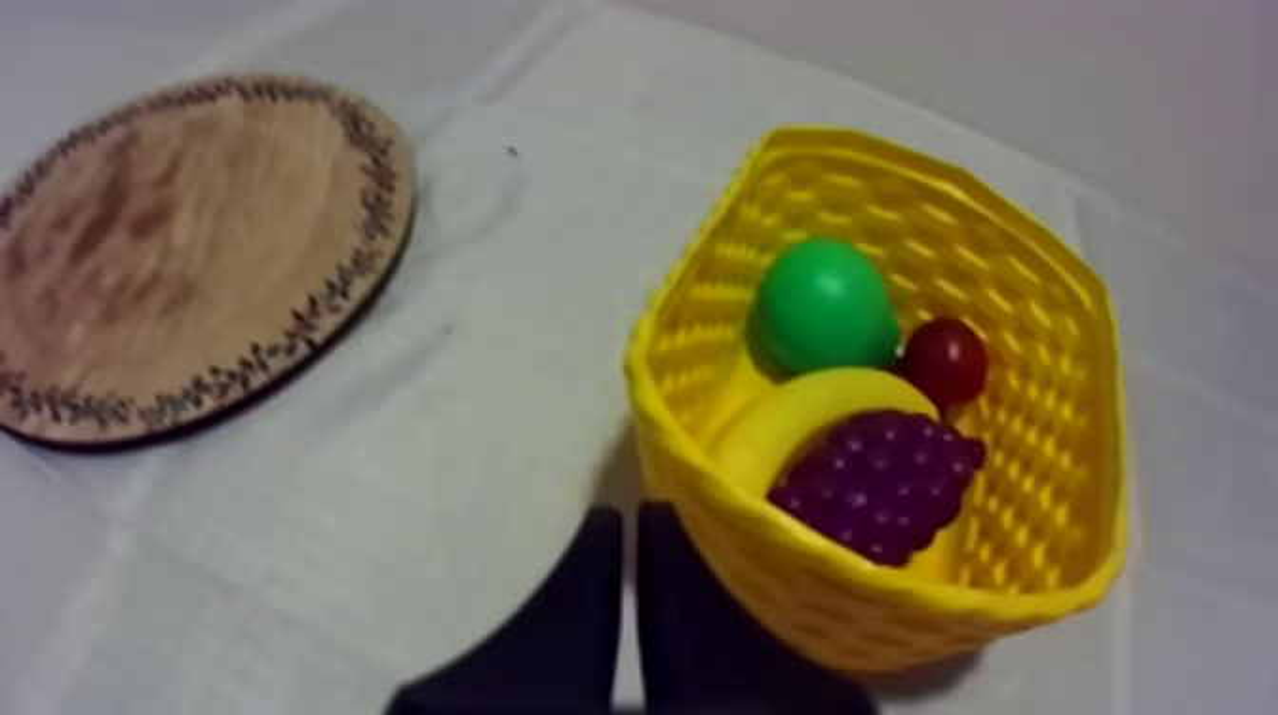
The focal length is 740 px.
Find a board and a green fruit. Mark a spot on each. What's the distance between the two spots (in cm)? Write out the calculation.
Board: at (181, 248), depth: about 34.8 cm
Green fruit: at (824, 305), depth: about 33.0 cm
Offset in the image plane: about 34.5 cm
Depth offset = 34.8 - 33.0 = 1.8 cm
Total distance = sqrt(offset in the image plane^2 + depth offset^2) = sqrt(34.5^2 + 1.8^2) = 34.5 cm
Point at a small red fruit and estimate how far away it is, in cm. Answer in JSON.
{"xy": [944, 360], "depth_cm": 34.2}
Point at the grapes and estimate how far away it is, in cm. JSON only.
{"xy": [879, 482], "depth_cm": 27.8}
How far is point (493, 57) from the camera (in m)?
0.52
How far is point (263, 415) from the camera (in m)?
0.30
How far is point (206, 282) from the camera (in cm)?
33.5
